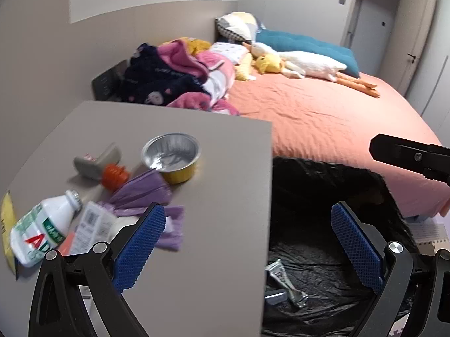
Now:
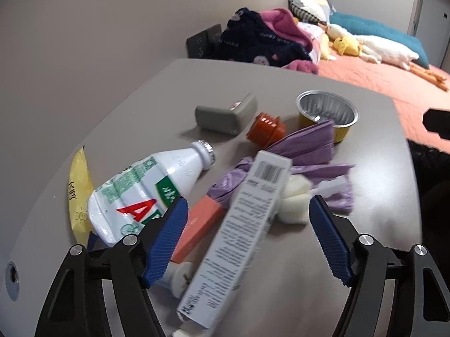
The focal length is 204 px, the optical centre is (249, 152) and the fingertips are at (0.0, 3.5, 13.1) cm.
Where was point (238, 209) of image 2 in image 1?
[75, 244]
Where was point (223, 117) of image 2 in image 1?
[89, 167]
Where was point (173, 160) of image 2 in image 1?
[52, 206]
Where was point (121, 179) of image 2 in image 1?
[26, 219]
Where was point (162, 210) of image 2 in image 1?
[49, 241]
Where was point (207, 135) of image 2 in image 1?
[85, 181]
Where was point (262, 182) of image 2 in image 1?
[87, 225]
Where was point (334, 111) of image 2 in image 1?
[188, 150]
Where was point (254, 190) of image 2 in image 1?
[83, 231]
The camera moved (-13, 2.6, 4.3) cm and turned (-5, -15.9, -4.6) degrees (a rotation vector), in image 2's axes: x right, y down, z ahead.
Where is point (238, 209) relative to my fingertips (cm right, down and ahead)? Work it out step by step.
Match in image 1: (75, 244)
Lens distortion: too large to triangulate
Estimated depth ≈ 13.9 cm
Right of the camera ≈ -0.8 cm
Down from the camera ≈ 4.1 cm
Offset = (right, down, depth) − fingertips = (-0.8, 4.1, 13.9) − (0.0, 3.5, 13.1) = (-0.8, 0.6, 0.8) cm
Between the fingers? maybe
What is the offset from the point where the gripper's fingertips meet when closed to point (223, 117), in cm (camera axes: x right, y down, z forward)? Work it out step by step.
Match in image 1: (89, 167)
Lens distortion: too large to triangulate
Estimated depth ≈ 24.1 cm
Right of the camera = (x − centre x) × depth / focal length = (223 − 249) × 24.1 / 204 = -3.1 cm
Down from the camera = (y − centre y) × depth / focal length = (117 − 152) × 24.1 / 204 = -4.1 cm
Offset = (right, down, depth) − fingertips = (-3.1, -4.1, 24.1) − (0.0, 3.5, 13.1) = (-3.1, -7.6, 11.0) cm
Between the fingers? no
